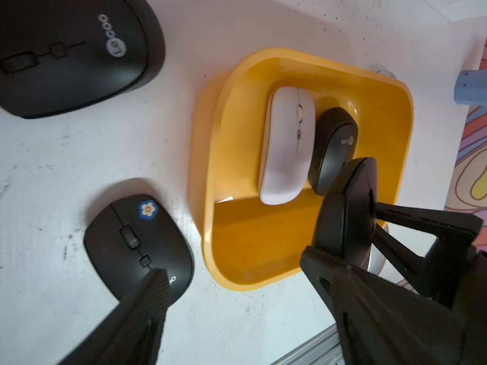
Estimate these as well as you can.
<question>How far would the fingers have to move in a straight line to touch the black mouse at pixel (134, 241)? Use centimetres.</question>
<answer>10.6 cm</answer>
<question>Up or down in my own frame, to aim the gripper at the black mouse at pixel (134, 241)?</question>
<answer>down</answer>
